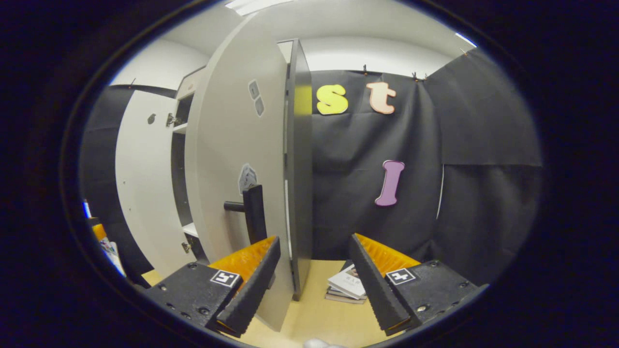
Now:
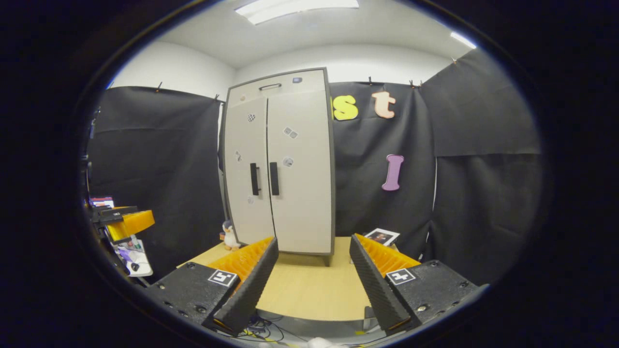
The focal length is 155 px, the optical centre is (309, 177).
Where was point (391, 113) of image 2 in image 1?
[391, 108]
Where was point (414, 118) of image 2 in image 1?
[418, 116]
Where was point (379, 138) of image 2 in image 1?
[374, 139]
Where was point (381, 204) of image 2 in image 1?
[373, 221]
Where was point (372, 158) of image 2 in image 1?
[364, 164]
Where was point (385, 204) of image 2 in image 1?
[378, 222]
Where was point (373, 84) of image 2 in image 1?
[369, 74]
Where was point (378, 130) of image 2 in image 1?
[373, 129]
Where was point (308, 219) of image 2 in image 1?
hidden
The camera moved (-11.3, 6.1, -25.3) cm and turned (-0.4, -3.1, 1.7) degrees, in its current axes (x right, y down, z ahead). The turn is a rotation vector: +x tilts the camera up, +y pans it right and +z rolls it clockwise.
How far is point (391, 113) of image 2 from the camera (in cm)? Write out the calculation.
Match in image 1: (391, 108)
Lens distortion: too large to triangulate
Depth ≈ 102.3 cm
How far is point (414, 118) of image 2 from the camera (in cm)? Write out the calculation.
Match in image 1: (418, 116)
Lens distortion: too large to triangulate
Depth ≈ 97.8 cm
